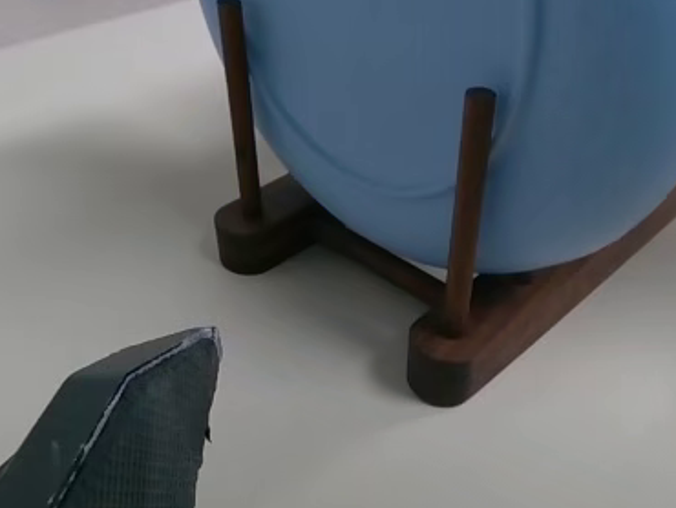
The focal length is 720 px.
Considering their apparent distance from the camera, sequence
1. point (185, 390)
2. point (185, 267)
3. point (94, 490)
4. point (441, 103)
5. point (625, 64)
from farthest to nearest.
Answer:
point (185, 267) → point (441, 103) → point (625, 64) → point (185, 390) → point (94, 490)

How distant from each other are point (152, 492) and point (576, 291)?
20.7 cm

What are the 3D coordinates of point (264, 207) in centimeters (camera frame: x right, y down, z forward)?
(-2.8, -1.8, 28.2)

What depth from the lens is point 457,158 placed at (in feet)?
0.649

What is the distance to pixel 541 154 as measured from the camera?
7.05 inches

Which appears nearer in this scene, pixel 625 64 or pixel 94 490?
pixel 94 490

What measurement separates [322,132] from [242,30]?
0.136ft

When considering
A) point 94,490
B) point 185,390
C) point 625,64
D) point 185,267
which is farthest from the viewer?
point 185,267

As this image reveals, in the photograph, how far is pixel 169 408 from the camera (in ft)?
0.279

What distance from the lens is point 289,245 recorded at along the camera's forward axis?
0.283m

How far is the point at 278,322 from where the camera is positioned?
0.256 metres

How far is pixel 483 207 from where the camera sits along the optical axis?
199 millimetres

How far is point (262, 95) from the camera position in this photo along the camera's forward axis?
0.253 meters

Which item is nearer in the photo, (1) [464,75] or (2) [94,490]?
(2) [94,490]

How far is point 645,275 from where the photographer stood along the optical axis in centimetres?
27.4

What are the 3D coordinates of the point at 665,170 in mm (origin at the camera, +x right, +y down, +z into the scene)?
(83, -21, 176)

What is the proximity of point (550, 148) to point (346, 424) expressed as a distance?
102mm

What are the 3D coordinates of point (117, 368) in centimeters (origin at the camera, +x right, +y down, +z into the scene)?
(-2.4, 1.2, 8.0)

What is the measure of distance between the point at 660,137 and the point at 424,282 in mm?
105

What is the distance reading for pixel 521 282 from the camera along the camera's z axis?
9.47 inches

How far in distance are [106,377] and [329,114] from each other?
6.55 inches

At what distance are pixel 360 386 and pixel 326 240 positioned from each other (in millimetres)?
71
